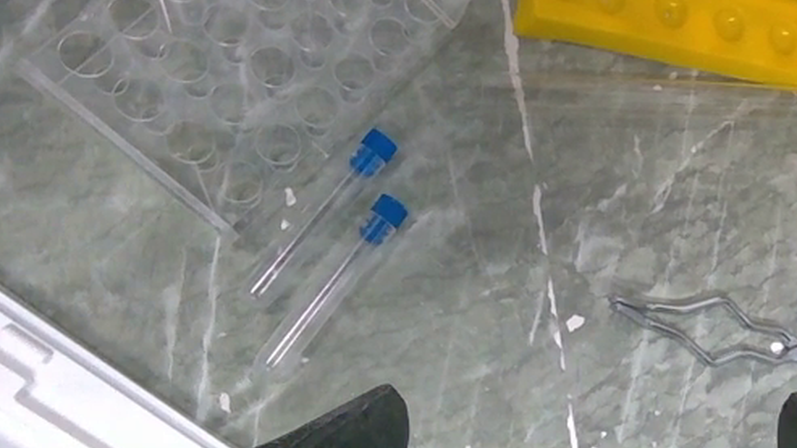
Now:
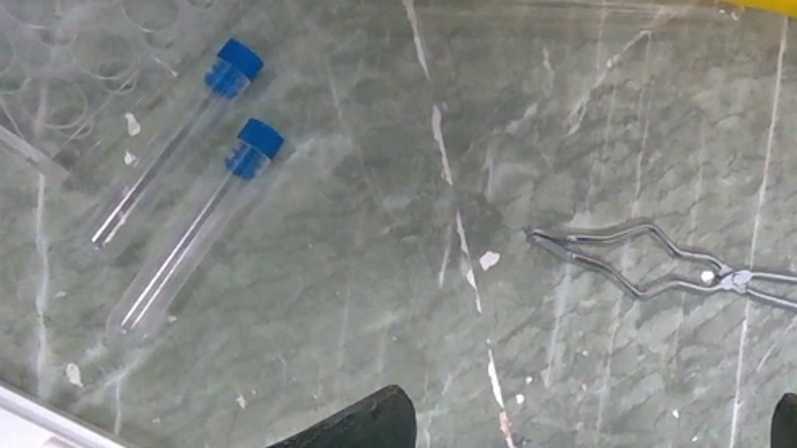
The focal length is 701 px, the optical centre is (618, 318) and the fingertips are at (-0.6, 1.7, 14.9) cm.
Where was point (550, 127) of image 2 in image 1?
[637, 206]
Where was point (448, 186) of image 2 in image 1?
[543, 256]
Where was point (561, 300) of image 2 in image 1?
[638, 362]
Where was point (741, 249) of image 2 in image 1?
out of view
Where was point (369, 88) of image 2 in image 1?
[482, 169]
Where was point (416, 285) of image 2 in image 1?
[509, 342]
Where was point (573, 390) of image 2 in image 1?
[643, 447]
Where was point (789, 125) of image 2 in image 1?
out of view
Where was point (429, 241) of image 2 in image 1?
[523, 304]
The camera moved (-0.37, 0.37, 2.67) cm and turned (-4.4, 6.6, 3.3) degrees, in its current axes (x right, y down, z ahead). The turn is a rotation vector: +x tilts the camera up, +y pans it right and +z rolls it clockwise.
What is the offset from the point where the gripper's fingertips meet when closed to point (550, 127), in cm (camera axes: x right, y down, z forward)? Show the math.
In image 1: (637, 206)
Lens distortion: small
With the camera's turn undone = (637, 206) rotated by (4.4, -6.6, -3.3) degrees = (548, 151)
Shift in y = 151 - 127 = 24 px
Pixels from centre = 151 - 318 = -167 px
Depth = (focal length * move down - pixels from centre * move ahead) / shift = (701 * 0.37 - (-167) * 2.67) / 24 = (259.37 - (-445.89)) / 24 = 705.26 / 24 = 29.4 cm
Right of the camera = (x - centre x) * depth / focal length = (550 - 618) * 29.4 / 701 = -2.9 cm
Down from the camera = (y - centre y) * depth / focal length = (127 - 318) * 29.4 / 701 = -8.0 cm
Offset = (right, down, depth) - fingertips = (-2.9, -8.0, 29.4) - (-0.6, 1.7, 14.9) = (-2.3, -9.7, 14.5) cm
Between the fingers? no
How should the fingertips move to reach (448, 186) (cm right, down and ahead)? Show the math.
In image 1: (543, 256)
Lens distortion: small
With the camera's turn undone = (543, 256) rotated by (4.4, -6.6, -3.3) degrees = (454, 206)
Shift in y = 206 - 186 = 20 px
Pixels from centre = 206 - 318 = -112 px
Depth = (focal length * move down - pixels from centre * move ahead) / shift = (701 * 0.37 - (-112) * 2.67) / 20 = (259.37 - (-299.04)) / 20 = 558.41 / 20 = 27.9 cm
Right of the camera = (x - centre x) * depth / focal length = (448 - 618) * 27.9 / 701 = -6.8 cm
Down from the camera = (y - centre y) * depth / focal length = (186 - 318) * 27.9 / 701 = -5.3 cm
Offset = (right, down, depth) - fingertips = (-6.8, -5.3, 27.9) - (-0.6, 1.7, 14.9) = (-6.2, -7.0, 13.0) cm
Between the fingers? no
